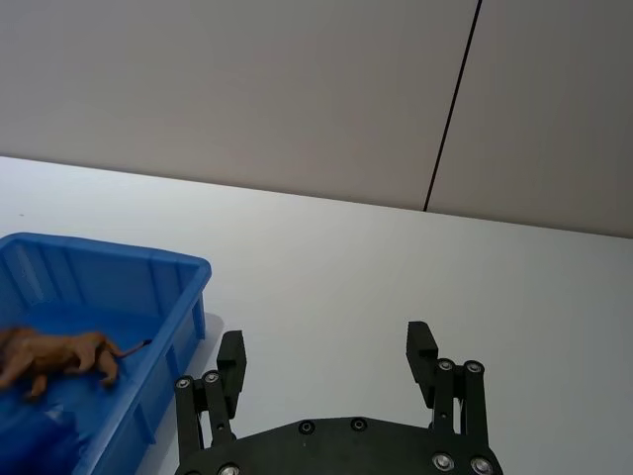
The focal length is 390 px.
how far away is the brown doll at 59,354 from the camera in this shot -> 28.8 centimetres
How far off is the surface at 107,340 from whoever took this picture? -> 31.5 centimetres
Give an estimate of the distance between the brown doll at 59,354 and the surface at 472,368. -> 28.9 centimetres
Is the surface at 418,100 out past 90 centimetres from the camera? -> no
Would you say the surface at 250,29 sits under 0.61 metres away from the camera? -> yes
